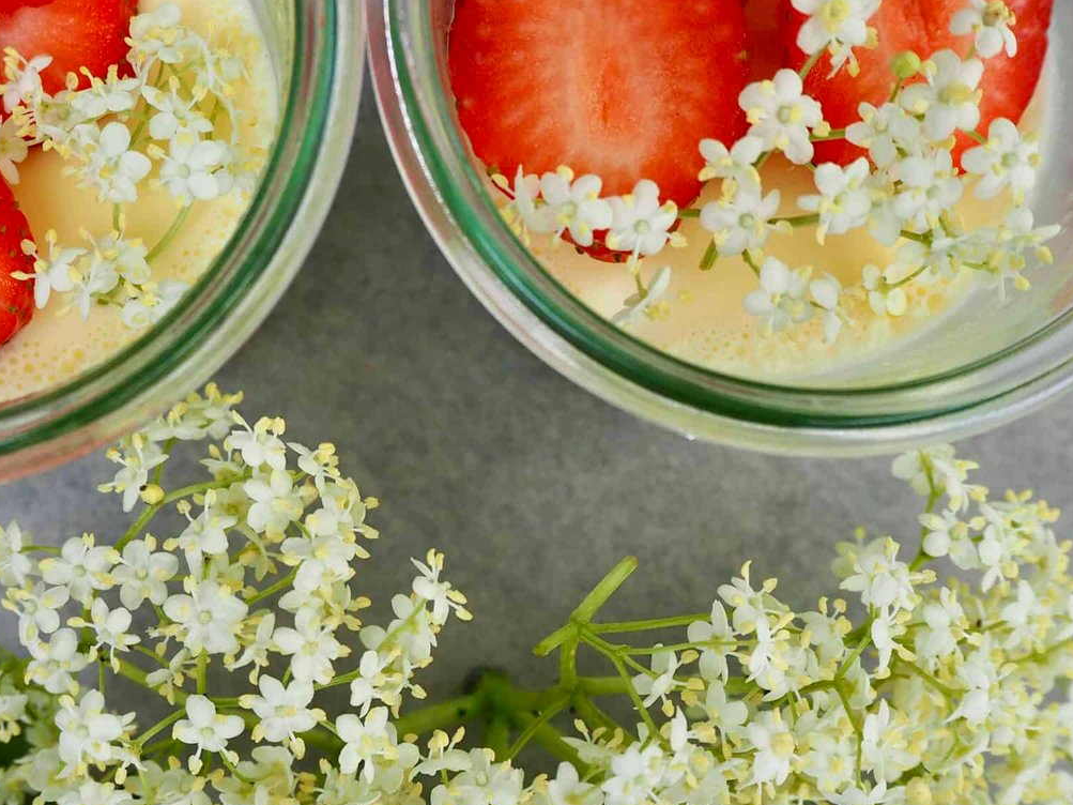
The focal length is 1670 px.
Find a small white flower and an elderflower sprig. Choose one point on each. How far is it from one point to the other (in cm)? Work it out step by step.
Small white flower: pixel (834, 13), depth ≈ 13.7 cm
Elderflower sprig: pixel (125, 155), depth ≈ 15.1 cm
Offset across the image ≈ 6.1 cm
Depth offset = 15.1 - 13.7 = 1.4 cm
Total distance = √(offset across the image² + depth offset²) = √(6.1² + 1.4²) = 6.3 cm
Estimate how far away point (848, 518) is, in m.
0.206
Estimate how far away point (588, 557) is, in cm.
20.3
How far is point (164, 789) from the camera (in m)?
0.151
